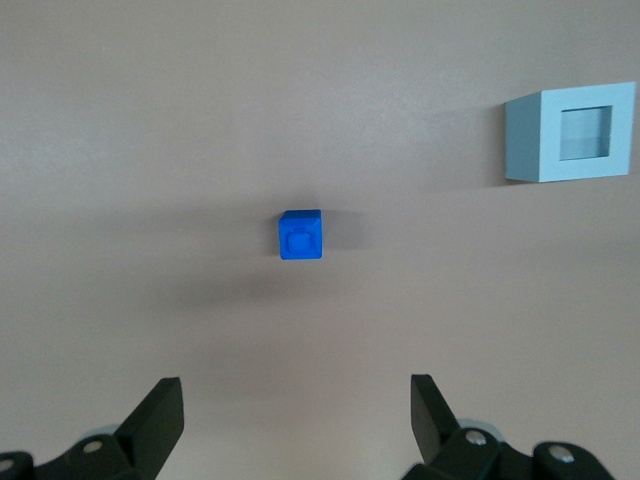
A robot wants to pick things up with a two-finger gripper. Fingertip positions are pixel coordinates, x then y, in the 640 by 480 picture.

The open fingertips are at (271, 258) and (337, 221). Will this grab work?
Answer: Yes

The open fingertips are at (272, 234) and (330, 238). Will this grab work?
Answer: Yes

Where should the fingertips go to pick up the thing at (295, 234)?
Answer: [[272, 237], [330, 234]]

